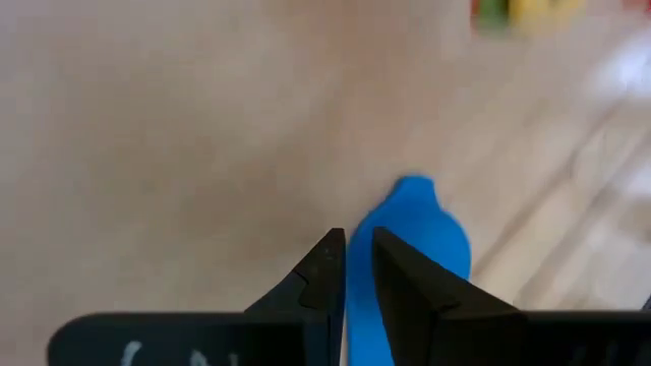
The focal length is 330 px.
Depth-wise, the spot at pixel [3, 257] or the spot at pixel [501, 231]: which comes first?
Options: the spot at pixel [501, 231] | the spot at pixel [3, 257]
the spot at pixel [3, 257]
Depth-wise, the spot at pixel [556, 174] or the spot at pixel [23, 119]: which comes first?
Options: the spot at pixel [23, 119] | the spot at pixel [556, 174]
the spot at pixel [23, 119]
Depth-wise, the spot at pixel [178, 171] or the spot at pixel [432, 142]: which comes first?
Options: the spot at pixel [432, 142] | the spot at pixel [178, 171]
the spot at pixel [178, 171]
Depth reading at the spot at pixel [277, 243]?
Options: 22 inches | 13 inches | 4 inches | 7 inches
4 inches
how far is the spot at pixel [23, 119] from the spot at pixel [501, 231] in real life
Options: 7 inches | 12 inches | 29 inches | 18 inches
7 inches
